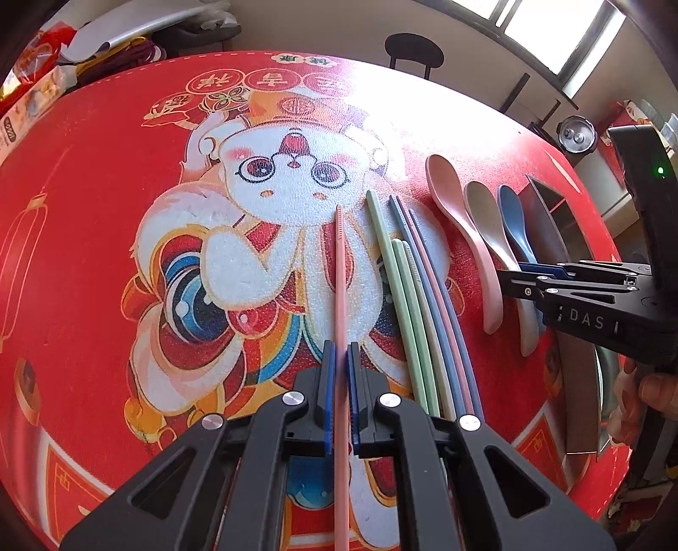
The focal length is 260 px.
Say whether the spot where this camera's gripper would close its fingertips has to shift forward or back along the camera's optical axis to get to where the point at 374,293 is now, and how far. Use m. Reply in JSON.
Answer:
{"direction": "forward", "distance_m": 0.020}

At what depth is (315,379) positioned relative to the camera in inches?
3.64

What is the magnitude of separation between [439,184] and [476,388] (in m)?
0.152

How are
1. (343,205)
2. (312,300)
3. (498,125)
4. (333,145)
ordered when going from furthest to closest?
(498,125), (333,145), (343,205), (312,300)

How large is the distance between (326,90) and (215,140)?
15.7cm

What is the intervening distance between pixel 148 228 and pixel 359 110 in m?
0.233

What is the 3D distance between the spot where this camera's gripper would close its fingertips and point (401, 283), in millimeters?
55

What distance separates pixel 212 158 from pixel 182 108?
4.25 inches

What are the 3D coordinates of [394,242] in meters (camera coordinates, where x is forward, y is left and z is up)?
(0.161, -0.037, 0.025)

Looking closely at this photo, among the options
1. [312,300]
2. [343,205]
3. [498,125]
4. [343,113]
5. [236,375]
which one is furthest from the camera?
[498,125]

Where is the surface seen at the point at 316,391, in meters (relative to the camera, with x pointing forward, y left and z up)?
(0.085, 0.007, -0.038)

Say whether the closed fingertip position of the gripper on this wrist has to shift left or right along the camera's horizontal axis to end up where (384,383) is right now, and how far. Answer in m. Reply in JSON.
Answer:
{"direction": "right", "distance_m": 0.018}

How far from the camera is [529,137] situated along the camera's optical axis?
39.3 cm

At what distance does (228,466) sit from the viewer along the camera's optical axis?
5.6 centimetres

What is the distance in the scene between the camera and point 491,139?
303 mm

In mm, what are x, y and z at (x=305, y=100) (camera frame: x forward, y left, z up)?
(226, 33, 192)

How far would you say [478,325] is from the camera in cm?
15.8

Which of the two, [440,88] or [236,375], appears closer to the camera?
[236,375]

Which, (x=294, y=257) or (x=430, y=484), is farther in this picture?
(x=294, y=257)

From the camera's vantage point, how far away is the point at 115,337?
104mm

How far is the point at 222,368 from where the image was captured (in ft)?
0.378

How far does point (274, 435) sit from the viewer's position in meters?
0.059

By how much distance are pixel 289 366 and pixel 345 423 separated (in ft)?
0.129

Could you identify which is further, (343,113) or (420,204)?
(343,113)

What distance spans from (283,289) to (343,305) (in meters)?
0.034

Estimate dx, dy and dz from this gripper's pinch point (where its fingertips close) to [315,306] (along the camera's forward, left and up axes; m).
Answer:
(0.009, 0.011, 0.022)

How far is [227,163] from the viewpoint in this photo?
168 mm
